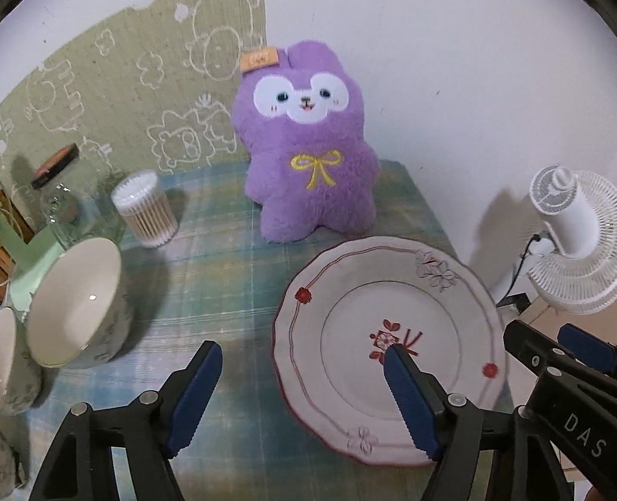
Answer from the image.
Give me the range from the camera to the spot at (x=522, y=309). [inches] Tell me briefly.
The distance between the lens and the spot at (x=522, y=309) is 35.7 inches.

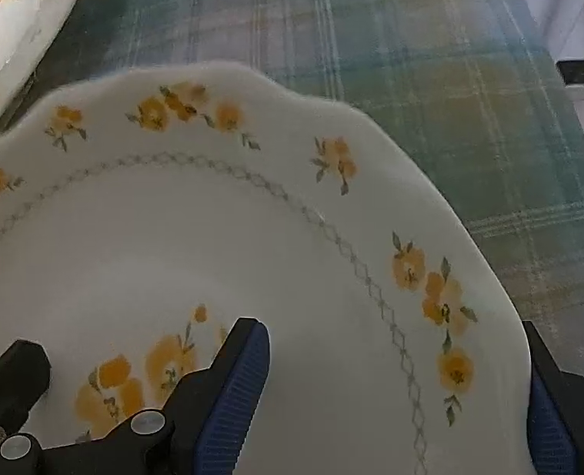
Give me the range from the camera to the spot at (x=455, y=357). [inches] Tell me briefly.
The distance between the lens and the spot at (x=455, y=357) is 4.0 inches.

